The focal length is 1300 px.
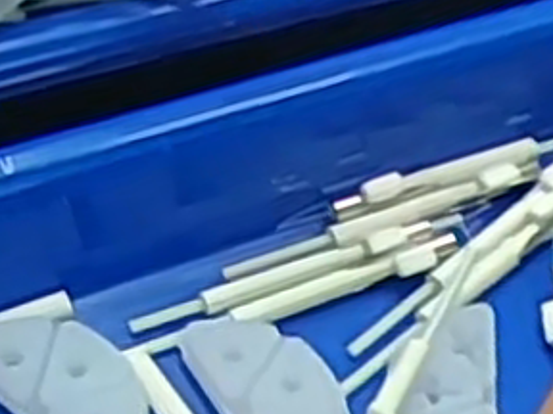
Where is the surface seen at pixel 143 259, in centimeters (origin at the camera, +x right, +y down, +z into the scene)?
(-2.6, 1.0, 25.3)

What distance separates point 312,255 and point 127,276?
36 mm

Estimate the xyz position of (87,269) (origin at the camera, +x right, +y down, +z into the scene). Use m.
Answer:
(-0.036, 0.012, 0.247)

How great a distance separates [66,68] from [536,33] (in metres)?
0.10

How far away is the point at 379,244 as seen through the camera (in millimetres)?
253

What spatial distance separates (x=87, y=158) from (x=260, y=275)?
0.04 meters

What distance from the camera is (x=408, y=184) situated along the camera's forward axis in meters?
0.26

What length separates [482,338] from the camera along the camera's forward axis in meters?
0.24

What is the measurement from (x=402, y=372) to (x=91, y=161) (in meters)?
0.07

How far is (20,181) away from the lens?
0.23 meters

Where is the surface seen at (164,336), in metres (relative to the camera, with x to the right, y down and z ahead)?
(-0.021, 0.024, 0.239)

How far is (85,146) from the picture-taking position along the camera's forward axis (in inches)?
9.23

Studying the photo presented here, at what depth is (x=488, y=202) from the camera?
26.4cm

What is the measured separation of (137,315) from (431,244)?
5.9cm

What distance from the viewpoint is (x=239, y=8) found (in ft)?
0.84

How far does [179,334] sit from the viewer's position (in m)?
0.24

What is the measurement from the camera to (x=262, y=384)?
226 mm
